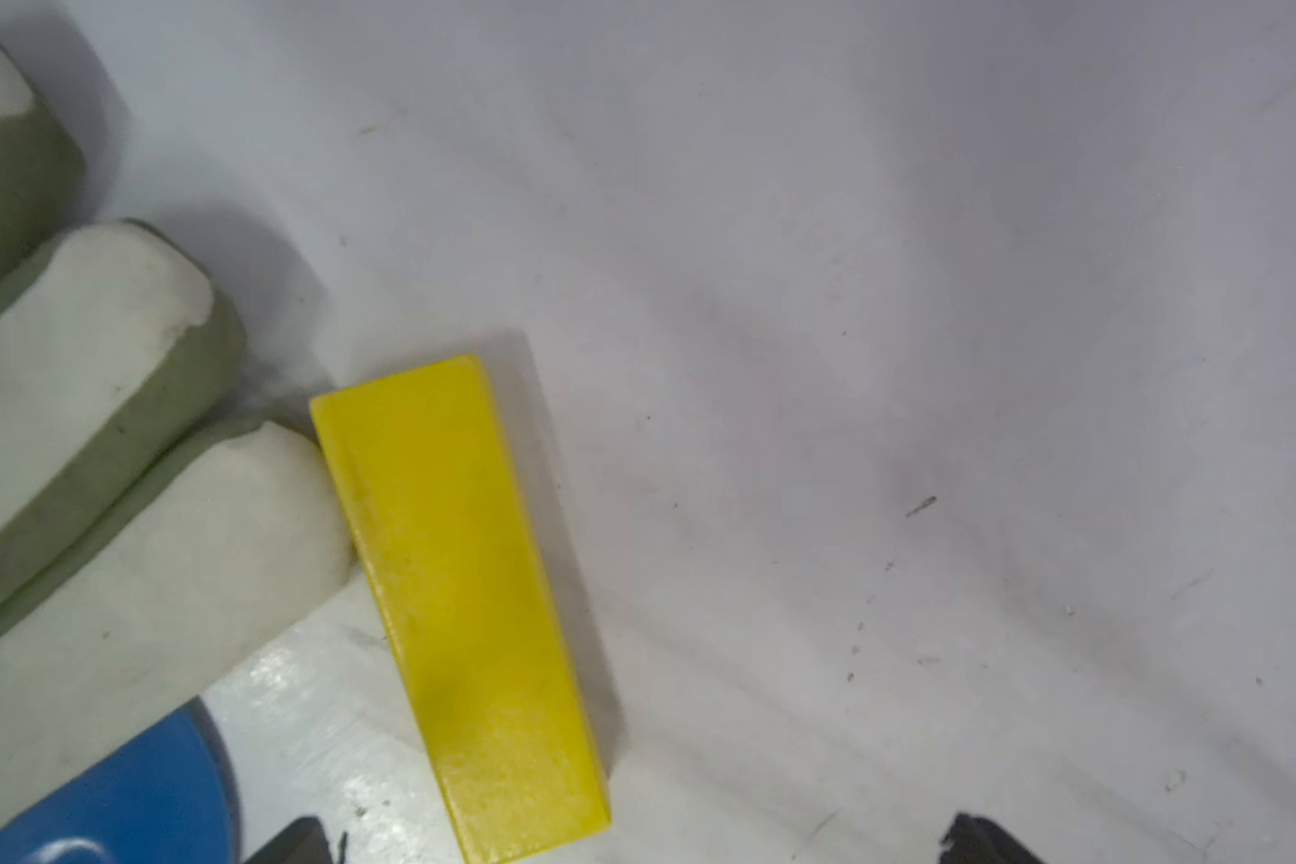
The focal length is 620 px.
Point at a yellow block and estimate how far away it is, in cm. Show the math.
Location: (408, 430)
Edges: (393, 376), (534, 852)
Span in the image = sqrt((534 - 393)**2 + (852 - 376)**2) = 496 px
Real span ~ 9.1 cm
Distance from the camera = focal length * real span / span in the image = 620 * 9.1 / 496 = 11.4 cm
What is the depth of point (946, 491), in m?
0.142
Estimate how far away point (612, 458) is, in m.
0.133
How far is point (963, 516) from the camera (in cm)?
14.4
